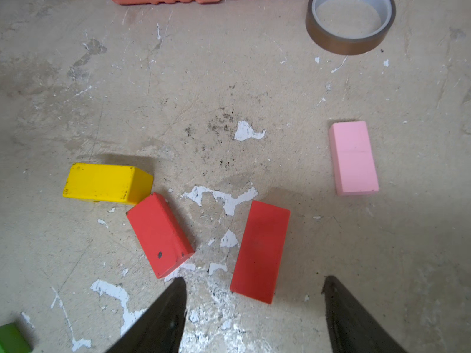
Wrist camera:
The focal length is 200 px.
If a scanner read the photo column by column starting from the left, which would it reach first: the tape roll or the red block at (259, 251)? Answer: The red block.
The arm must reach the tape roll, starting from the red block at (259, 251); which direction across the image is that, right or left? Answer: Right.
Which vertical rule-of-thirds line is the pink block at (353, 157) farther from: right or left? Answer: Left.
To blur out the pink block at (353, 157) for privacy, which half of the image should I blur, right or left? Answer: Right.
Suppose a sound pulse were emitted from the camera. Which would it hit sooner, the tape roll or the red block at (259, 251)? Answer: The red block.
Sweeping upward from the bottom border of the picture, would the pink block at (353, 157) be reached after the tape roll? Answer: No.
